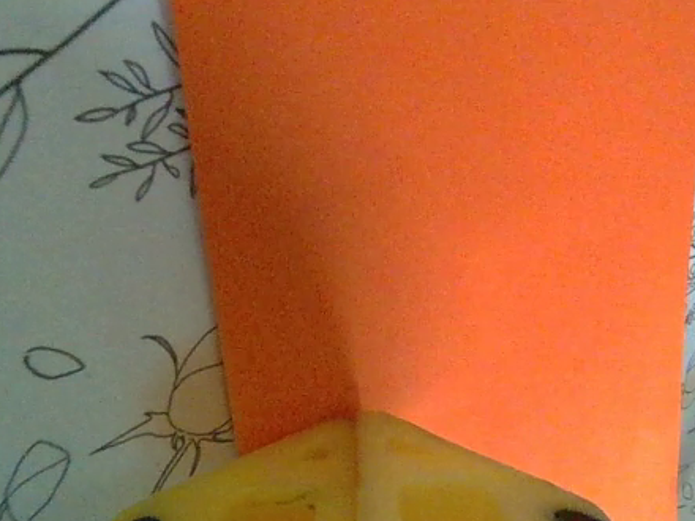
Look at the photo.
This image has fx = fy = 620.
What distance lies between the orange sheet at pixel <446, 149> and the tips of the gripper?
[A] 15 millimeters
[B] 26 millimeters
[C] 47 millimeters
C
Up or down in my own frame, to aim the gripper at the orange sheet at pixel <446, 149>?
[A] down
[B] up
B
